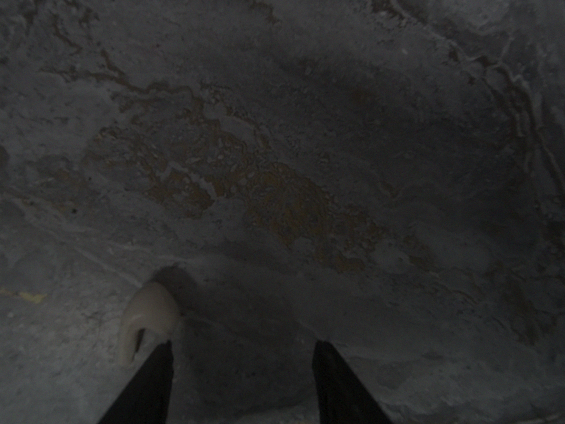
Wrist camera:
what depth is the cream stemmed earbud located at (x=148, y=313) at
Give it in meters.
0.091
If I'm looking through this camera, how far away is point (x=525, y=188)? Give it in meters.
0.140
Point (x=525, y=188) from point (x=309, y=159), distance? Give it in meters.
0.101
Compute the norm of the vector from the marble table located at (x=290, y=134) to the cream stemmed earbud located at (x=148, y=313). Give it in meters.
0.083
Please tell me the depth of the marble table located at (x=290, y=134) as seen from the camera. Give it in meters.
0.112
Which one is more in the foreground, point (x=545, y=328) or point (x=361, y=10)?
point (x=361, y=10)
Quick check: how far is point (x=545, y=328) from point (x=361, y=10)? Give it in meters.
0.157
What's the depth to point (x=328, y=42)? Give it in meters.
0.115
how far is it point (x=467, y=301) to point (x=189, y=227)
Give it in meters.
0.125
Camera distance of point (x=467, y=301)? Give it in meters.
0.135
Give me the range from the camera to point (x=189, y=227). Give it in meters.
0.104
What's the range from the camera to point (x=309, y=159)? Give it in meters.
0.115
